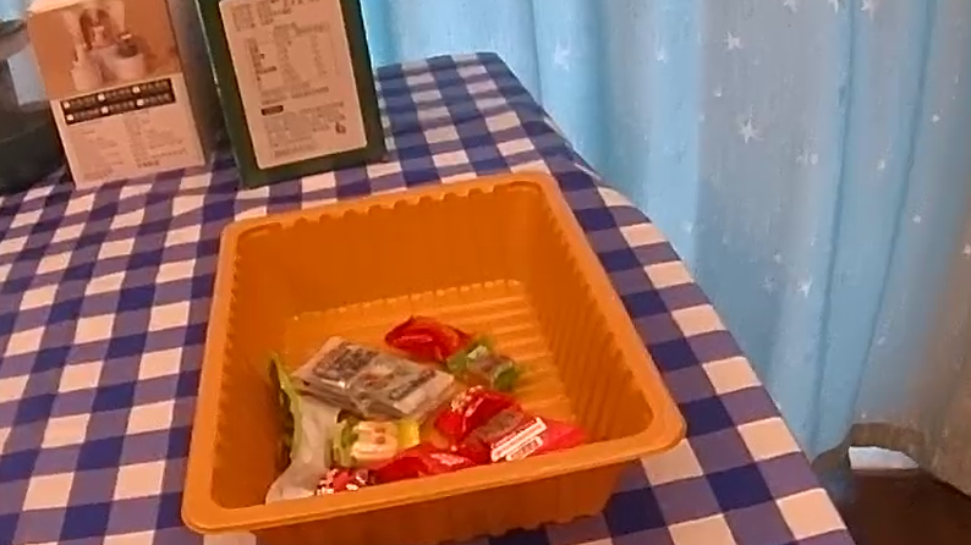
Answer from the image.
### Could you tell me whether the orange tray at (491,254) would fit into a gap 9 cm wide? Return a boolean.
False

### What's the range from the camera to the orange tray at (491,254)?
Approximately 60 cm.

